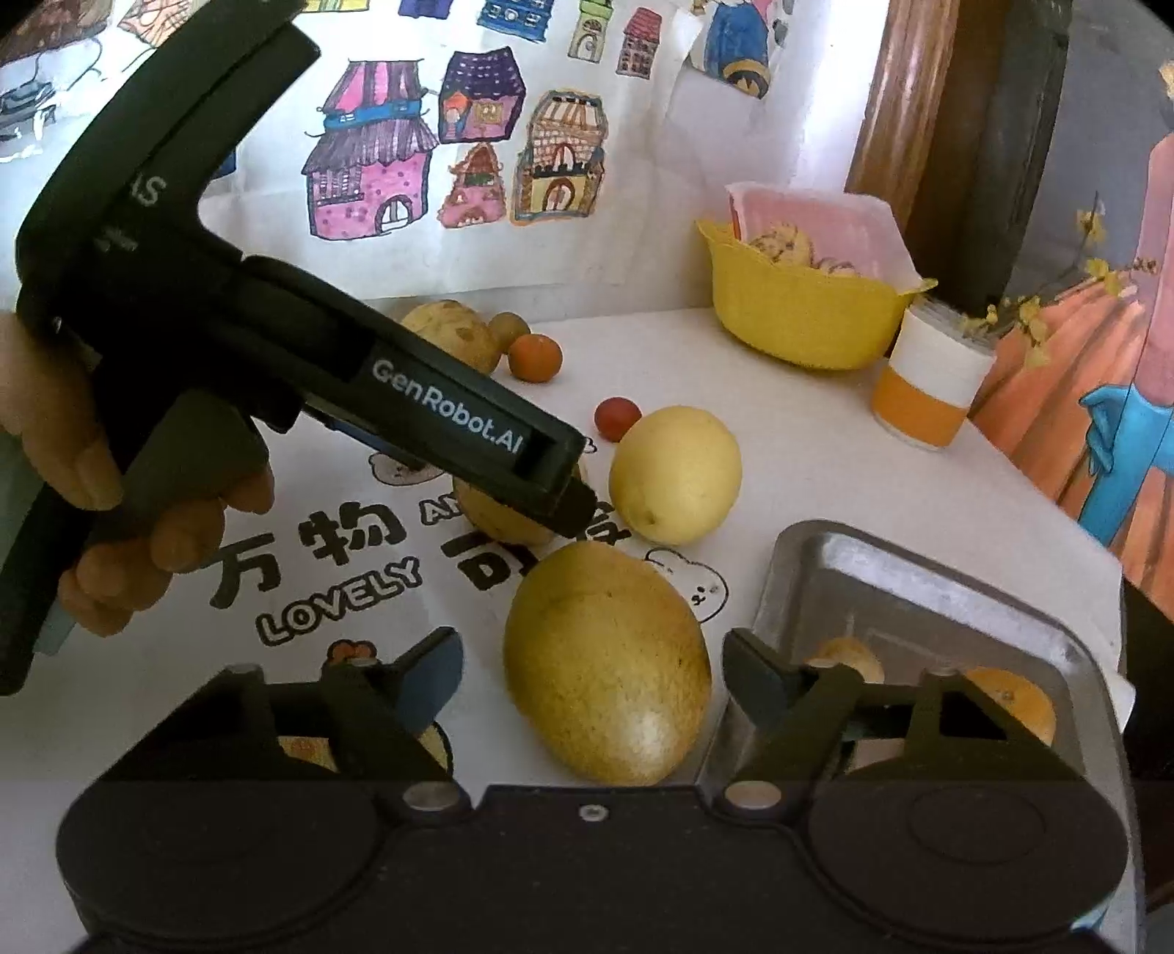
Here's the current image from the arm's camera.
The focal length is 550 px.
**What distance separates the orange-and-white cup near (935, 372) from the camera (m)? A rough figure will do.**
approx. 0.34 m

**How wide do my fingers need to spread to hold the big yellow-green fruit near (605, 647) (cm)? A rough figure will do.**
approx. 6 cm

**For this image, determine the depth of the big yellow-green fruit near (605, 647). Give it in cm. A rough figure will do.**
approx. 13 cm

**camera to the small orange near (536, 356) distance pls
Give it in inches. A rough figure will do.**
approx. 13 in

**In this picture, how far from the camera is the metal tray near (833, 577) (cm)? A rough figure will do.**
approx. 24 cm

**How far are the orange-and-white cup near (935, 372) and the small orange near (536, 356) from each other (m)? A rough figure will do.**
approx. 0.29 m

